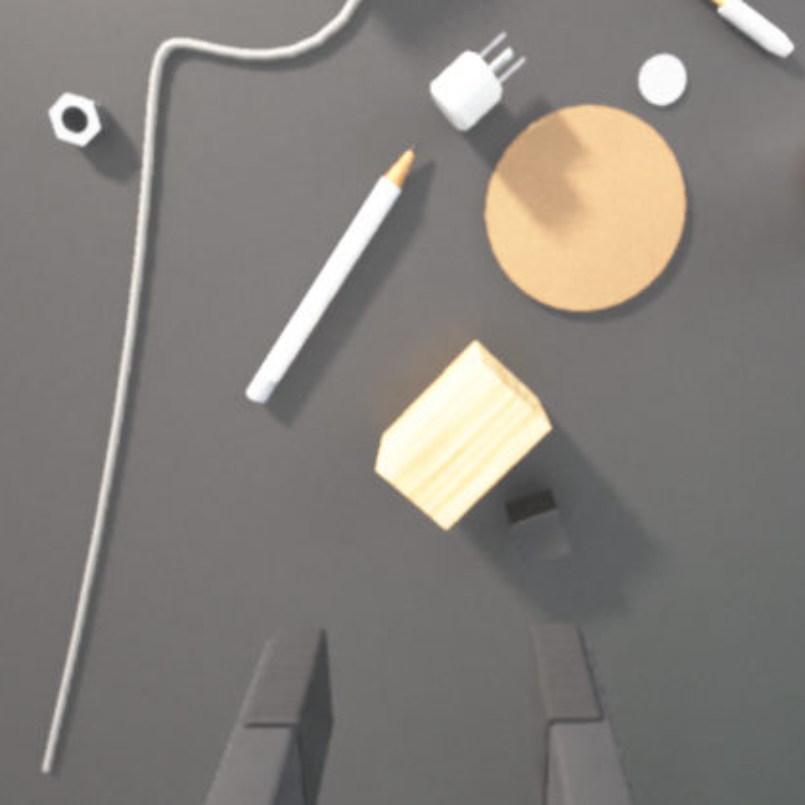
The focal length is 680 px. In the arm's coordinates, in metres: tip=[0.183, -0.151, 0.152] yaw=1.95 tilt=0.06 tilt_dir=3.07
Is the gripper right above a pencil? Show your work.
Pencil: pixel (330, 278)
Spot straight below the gripper: (433, 358)
Offset right in the picture ≈ -0.049 m
Offset up in the picture ≈ 0.042 m
Picture right, in the arm's axes = (cos(yaw), sin(yaw)) = (cos(1.95), sin(1.95)) = (-0.370, 0.929)
Picture up, in the arm's axes = (-sin(yaw), cos(yaw)) = (-0.929, -0.370)
Move = offset right × picture right + offset up × picture up = -0.049 × (-0.370, 0.929) + 0.042 × (-0.929, -0.370) = (-0.021, -0.061) m
Target = tip + move = (0.183, -0.151) + (-0.021, -0.061) = (0.162, -0.212) m
Length of the move = √((-0.021)² + (-0.061)²) = 0.065 m
Lined up (within 0.02 m)? 0.065 ≥ 0.02, so no
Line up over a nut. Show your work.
Nut: pixel (66, 119)
Spot straight below the gripper: (433, 358)
Offset right in the picture ≈ -0.163 m
Offset up in the picture ≈ 0.115 m
Picture right, in the arm's axes = (cos(yaw), sin(yaw)) = (cos(1.95), sin(1.95)) = (-0.370, 0.929)
Picture up, in the arm's axes = (-sin(yaw), cos(yaw)) = (-0.929, -0.370)
Move = offset right × picture right + offset up × picture up = -0.163 × (-0.370, 0.929) + 0.115 × (-0.929, -0.370) = (-0.047, -0.194) m
Target = tip + move = (0.183, -0.151) + (-0.047, -0.194) = (0.136, -0.345) m
Length of the move = √((-0.047)² + (-0.194)²) = 0.200 m
Lined up before moving (within 0.02 m)? 0.200 ≥ 0.02, so no
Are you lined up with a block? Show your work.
Block: pixel (460, 436)
Spot straight below the gripper: (433, 358)
Offset right in the picture ≈ 0.012 m
Offset up in the picture ≈ -0.024 m
Picture right, in the arm's axes = (cos(yaw), sin(yaw)) = (cos(1.95), sin(1.95)) = (-0.370, 0.929)
Picture up, in the arm's axes = (-sin(yaw), cos(yaw)) = (-0.929, -0.370)
Move = offset right × picture right + offset up × picture up = 0.012 × (-0.370, 0.929) + (-0.024) × (-0.929, -0.370) = (0.018, 0.020) m
Target = tip + move = (0.183, -0.151) + (0.018, 0.020) = (0.201, -0.131) m
Length of the move = √(0.018² + 0.020²) = 0.027 m
Lined up (within 0.02 m)? 0.027 ≥ 0.02, so no
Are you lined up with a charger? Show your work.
Charger: pixel (472, 85)
Spot straight below the gripper: (433, 358)
Offset right in the picture ≈ 0.018 m
Offset up in the picture ≈ 0.124 m
Picture right, in the arm's axes = (cos(yaw), sin(yaw)) = (cos(1.95), sin(1.95)) = (-0.370, 0.929)
Picture up, in the arm's axes = (-sin(yaw), cos(yaw)) = (-0.929, -0.370)
Move = offset right × picture right + offset up × picture up = 0.018 × (-0.370, 0.929) + 0.124 × (-0.929, -0.370) = (-0.122, -0.029) m
Target = tip + move = (0.183, -0.151) + (-0.122, -0.029) = (0.061, -0.180) m
Length of the move = √((-0.122)² + (-0.029)²) = 0.125 m
Lined up (within 0.02 m)? 0.125 ≥ 0.02, so no
